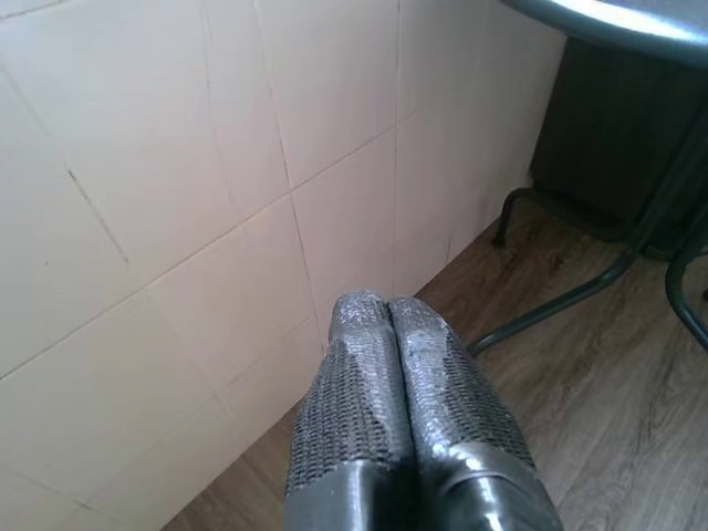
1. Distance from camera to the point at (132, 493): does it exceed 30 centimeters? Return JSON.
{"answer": true}
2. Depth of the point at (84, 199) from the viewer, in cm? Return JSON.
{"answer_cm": 34.0}
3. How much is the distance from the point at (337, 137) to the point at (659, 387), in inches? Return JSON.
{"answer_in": 27.6}
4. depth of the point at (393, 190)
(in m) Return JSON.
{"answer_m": 0.656}
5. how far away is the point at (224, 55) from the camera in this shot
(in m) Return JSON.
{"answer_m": 0.362}
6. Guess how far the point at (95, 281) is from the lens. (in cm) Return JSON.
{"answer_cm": 38.3}
